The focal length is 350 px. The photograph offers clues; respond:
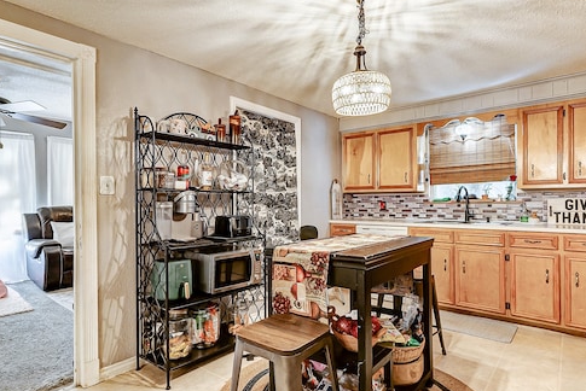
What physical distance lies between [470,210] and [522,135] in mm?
978

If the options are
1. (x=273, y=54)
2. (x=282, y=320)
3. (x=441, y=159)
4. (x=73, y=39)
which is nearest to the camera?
(x=282, y=320)

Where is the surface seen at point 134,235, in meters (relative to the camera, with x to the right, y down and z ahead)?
(-1.19, 0.30, 2.56)

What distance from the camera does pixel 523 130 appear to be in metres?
3.67

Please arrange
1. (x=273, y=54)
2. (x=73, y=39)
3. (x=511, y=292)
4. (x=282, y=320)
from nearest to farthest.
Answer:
(x=282, y=320) < (x=73, y=39) < (x=273, y=54) < (x=511, y=292)

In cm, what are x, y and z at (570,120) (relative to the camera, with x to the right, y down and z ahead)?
(267, -73, 341)

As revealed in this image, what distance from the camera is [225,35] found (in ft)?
8.15

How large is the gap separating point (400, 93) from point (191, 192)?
258 centimetres

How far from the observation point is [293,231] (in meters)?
4.16

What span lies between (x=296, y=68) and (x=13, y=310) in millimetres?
4055

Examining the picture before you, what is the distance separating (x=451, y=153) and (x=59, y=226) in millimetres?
5569

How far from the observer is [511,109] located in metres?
3.77

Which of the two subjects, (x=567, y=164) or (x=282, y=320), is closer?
(x=282, y=320)

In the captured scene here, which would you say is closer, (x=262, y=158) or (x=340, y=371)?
(x=340, y=371)

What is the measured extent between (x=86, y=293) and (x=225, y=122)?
1.85 metres

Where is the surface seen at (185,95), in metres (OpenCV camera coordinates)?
(-0.92, -0.86, 2.96)

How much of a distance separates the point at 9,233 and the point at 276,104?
4.61m

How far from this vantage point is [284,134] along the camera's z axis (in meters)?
4.04

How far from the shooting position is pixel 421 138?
4.40 metres

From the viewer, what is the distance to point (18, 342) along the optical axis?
2.97m

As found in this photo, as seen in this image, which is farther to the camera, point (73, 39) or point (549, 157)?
point (549, 157)

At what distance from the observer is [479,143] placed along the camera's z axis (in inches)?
161

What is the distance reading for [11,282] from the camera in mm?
5069
